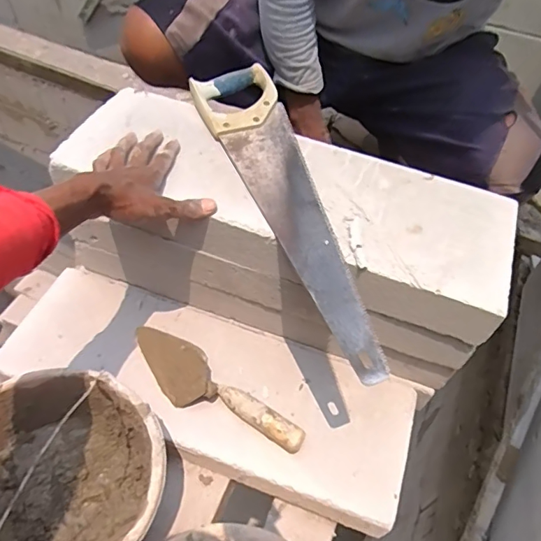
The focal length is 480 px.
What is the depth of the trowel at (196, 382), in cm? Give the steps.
Edge pixels: (138, 329), (295, 453)
Actual span ~ 27.5 cm
Span in pixels = sqrt((295 - 138)**2 + (453 - 329)**2) = 200 px
Depth = focal length * actual span / span in pixels = 480 * 27.5 / 200 = 66.0 cm
